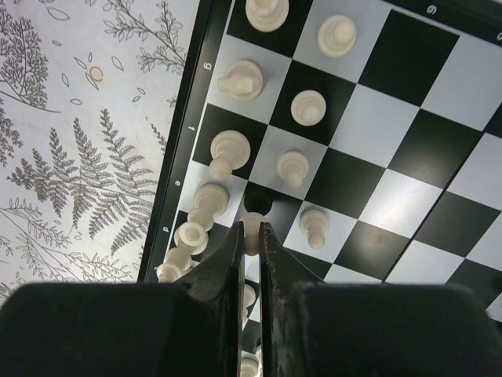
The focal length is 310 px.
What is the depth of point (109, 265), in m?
0.22
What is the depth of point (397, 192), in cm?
15.8
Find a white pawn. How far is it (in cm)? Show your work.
Position in the image: (230, 148)
Opposite edges: (211, 154), (249, 155)
Apparent span = √((249 − 211)² + (155 − 154)²) = 38 px
Actual span ≈ 1.9 cm
Depth = focal length × actual span ÷ apparent span = 310 × 1.9 ÷ 38 = 15.5 cm
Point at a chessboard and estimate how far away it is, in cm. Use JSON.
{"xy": [403, 149], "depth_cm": 14.9}
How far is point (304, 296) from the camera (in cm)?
3.9
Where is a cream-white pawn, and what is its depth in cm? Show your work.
Position in the image: (314, 223)
Opposite edges: (300, 229), (326, 229)
Apparent span = 326 − 300 = 26 px
Actual span ≈ 1.4 cm
Depth = focal length × actual span ÷ apparent span = 310 × 1.4 ÷ 26 = 16.7 cm
